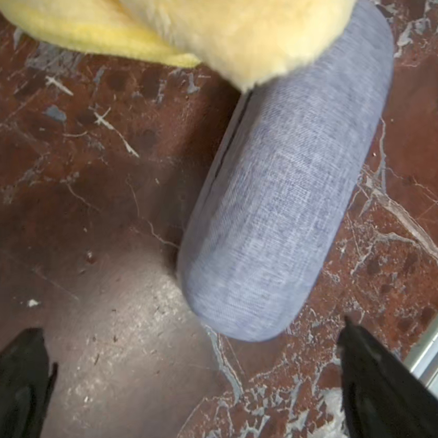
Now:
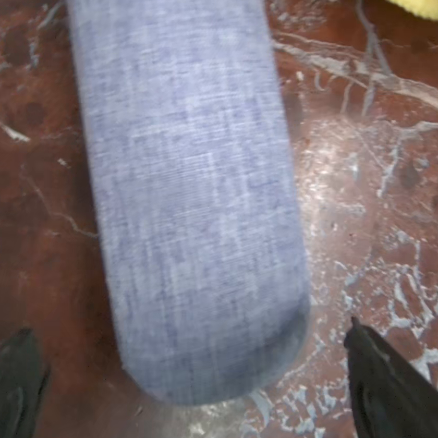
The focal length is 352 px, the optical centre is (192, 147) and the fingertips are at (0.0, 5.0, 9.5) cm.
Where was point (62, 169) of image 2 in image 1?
[155, 186]
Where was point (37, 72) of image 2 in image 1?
[159, 107]
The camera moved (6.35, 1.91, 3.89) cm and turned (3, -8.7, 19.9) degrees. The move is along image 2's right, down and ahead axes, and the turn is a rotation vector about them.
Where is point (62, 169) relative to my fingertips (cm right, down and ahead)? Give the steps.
Match in image 1: (155, 186)
Lens distortion: small
Without the rotation = (155, 186) rotated by (-3, 8.7, -19.9) degrees = (226, 206)
Shift in x = 226 - 62 = 164 px
Pixels from centre = 226 - 192 = 34 px
Depth = (focal length * move right - pixels from centre * move ahead) / shift = (352 * 6.35 - 34 * 3.89) / 164 = (2235.2 - 132.26) / 164 = 2102.94 / 164 = 12.8 cm
Right of the camera = (x - centre x) * depth / focal length = (62 - 192) * 12.8 / 352 = -4.7 cm
Down from the camera = (y - centre y) * depth / focal length = (169 - 147) * 12.8 / 352 = 0.8 cm
From the fingertips = (right, down, depth) - fingertips = (-4.7, 0.8, 12.8) - (0.0, 5.0, 9.5) = (-4.7, -4.2, 3.3) cm
Would the fingertips close on that exact spot? no
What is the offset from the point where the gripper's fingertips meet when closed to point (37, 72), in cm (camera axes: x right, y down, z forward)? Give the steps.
Match in image 1: (159, 107)
Lens distortion: small
Without the rotation = (159, 107) rotated by (-3, 8.7, -19.9) degrees = (203, 130)
Shift in x = 203 - 37 = 166 px
Pixels from centre = 203 - 192 = 11 px
Depth = (focal length * move right - pixels from centre * move ahead) / shift = (352 * 6.35 - 11 * 3.89) / 166 = (2235.2 - 42.79) / 166 = 2192.41 / 166 = 13.2 cm
Right of the camera = (x - centre x) * depth / focal length = (37 - 192) * 13.2 / 352 = -5.8 cm
Down from the camera = (y - centre y) * depth / focal length = (72 - 147) * 13.2 / 352 = -2.8 cm
From the fingertips = (right, down, depth) - fingertips = (-5.8, -2.8, 13.2) - (0.0, 5.0, 9.5) = (-5.8, -7.8, 3.7) cm
Would the fingertips close on that exact spot? no
